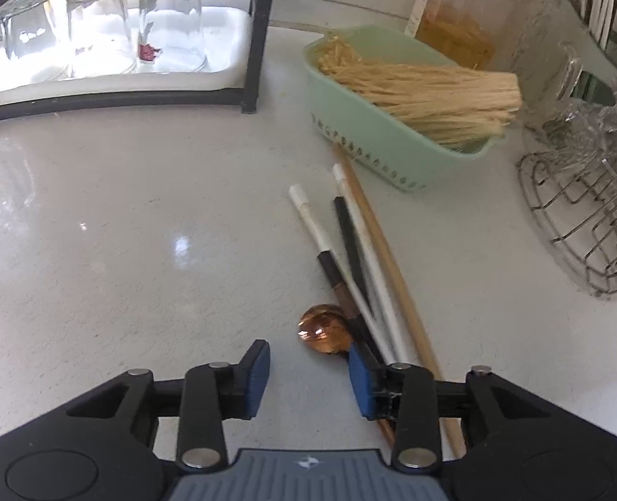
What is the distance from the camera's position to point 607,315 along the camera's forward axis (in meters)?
0.24

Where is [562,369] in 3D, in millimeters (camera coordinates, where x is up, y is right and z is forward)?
(-83, 181, 206)

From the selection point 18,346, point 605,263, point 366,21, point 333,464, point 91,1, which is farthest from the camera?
point 366,21

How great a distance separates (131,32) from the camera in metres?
0.24

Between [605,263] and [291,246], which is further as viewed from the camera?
[605,263]

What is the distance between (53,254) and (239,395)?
0.16 meters

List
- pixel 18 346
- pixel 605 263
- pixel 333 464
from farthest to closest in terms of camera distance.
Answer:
pixel 605 263 → pixel 18 346 → pixel 333 464

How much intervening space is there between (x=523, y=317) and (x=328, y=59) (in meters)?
0.22

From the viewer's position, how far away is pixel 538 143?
0.35 metres

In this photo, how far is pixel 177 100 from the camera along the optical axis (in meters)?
0.25

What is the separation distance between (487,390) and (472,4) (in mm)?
325

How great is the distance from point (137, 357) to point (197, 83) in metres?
0.20

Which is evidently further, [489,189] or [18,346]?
[489,189]

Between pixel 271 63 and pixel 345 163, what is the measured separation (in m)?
0.14

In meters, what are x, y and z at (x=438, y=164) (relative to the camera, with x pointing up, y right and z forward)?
(0.051, 0.075, 0.201)

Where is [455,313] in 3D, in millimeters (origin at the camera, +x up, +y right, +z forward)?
(-38, 90, 211)

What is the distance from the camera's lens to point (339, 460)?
0.197 feet

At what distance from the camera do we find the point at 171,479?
5.4 centimetres

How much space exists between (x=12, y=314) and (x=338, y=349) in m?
0.18

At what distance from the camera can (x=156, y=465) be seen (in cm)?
5.4

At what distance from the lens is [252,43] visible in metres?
0.22

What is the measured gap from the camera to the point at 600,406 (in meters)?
0.20

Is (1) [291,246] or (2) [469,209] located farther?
(2) [469,209]
